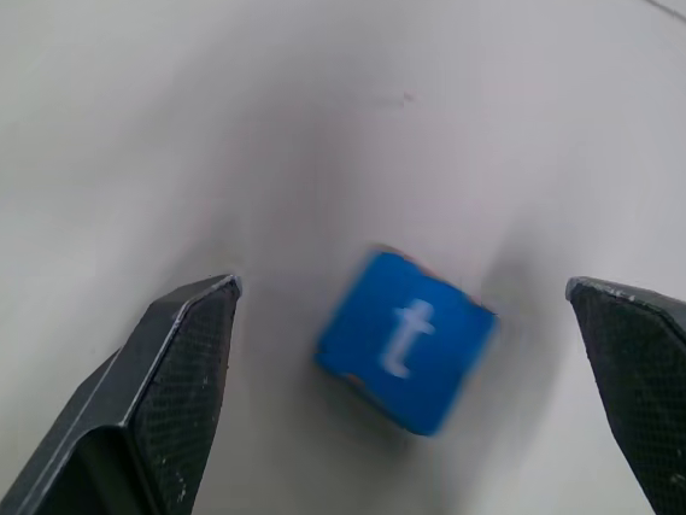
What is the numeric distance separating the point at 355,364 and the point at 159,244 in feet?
0.169

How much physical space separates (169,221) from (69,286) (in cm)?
2.5

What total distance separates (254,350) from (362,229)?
3.8 cm

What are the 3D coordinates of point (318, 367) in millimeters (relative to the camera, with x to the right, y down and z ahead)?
(-5, 23, 102)

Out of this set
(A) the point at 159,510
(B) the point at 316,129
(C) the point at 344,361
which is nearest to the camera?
(A) the point at 159,510

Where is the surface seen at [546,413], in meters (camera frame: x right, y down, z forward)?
(0.045, 0.035, 0.107)

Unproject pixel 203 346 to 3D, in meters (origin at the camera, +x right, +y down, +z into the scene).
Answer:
(-0.023, 0.014, 0.076)

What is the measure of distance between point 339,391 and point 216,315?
34 millimetres

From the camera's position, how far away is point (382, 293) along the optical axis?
98mm

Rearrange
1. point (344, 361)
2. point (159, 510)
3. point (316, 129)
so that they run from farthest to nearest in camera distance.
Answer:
point (316, 129) → point (344, 361) → point (159, 510)

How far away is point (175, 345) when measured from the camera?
2.62 inches

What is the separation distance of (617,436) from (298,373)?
0.193 ft

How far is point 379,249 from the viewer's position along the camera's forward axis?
0.113 metres

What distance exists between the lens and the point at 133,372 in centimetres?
6.1

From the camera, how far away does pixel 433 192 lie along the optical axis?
0.399 ft

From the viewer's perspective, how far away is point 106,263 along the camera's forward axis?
102 millimetres

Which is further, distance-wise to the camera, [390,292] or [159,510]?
[390,292]

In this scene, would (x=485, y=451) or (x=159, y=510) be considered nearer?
(x=159, y=510)

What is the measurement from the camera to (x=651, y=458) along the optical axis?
7.1 centimetres

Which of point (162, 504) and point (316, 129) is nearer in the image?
point (162, 504)

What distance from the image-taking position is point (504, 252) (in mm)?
120

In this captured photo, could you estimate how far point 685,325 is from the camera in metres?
0.069
